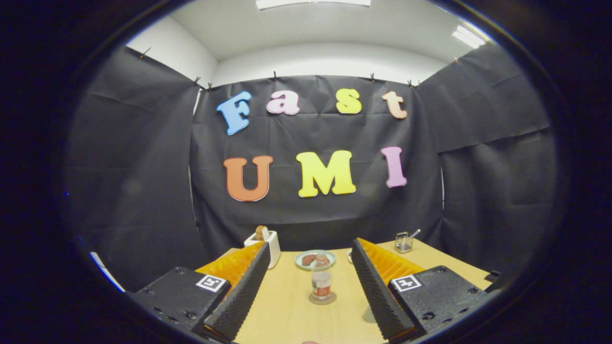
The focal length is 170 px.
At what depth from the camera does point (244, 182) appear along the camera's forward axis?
38.58 inches

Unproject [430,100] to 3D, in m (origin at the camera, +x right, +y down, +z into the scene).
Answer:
(1.057, -0.724, 1.019)

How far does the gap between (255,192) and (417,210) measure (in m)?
1.099

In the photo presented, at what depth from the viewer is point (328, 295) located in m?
0.397

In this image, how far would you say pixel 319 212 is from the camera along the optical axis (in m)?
0.943

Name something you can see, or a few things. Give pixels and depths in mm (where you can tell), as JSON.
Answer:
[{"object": "small clear bottle", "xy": [321, 277]}, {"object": "round brown coaster", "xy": [331, 299], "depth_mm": 396}, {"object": "wooden table", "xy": [285, 311]}, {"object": "clear glass cup", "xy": [402, 242]}, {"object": "white box-like holder", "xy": [274, 255], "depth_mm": 698}]

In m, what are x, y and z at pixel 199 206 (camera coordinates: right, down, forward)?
(-0.715, 0.254, 0.942)

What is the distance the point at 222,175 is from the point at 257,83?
2.853 feet

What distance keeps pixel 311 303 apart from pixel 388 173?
3.090 feet

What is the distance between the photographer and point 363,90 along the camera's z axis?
3.806 ft

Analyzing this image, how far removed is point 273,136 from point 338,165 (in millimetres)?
463

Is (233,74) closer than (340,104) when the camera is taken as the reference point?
No

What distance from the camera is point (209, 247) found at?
0.897m

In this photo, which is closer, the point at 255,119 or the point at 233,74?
the point at 255,119

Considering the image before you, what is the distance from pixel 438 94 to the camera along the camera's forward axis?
90.6 centimetres

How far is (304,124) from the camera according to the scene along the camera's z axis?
107.8 cm

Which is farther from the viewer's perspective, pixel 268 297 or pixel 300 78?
pixel 300 78

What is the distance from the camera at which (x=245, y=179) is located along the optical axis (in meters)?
0.985
